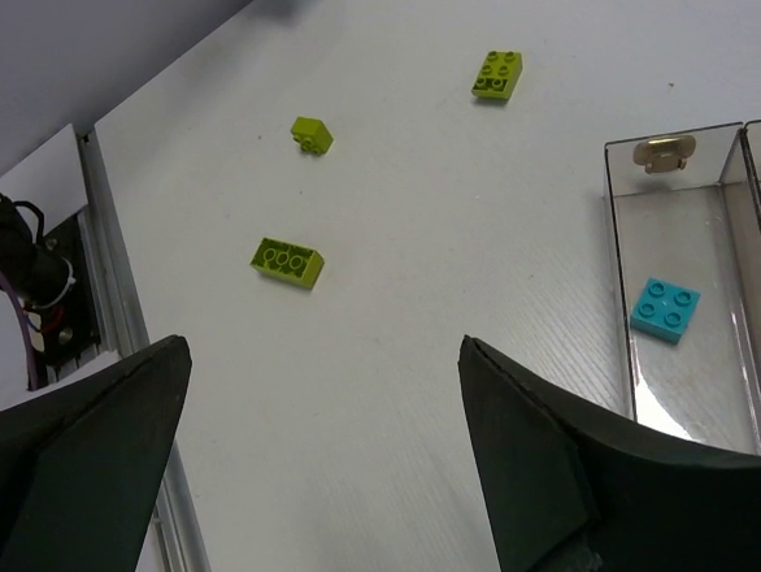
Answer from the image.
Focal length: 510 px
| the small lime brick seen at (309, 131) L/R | Left. |
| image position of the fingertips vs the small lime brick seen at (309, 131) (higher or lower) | Lower. |
